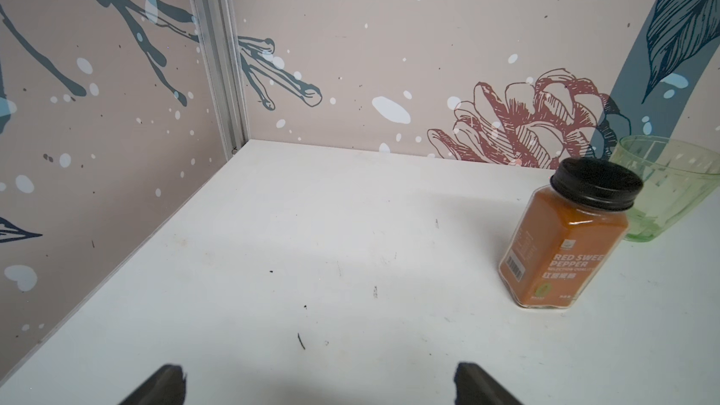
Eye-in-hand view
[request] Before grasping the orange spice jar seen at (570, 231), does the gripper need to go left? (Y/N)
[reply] N
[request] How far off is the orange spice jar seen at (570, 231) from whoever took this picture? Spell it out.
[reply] seven inches
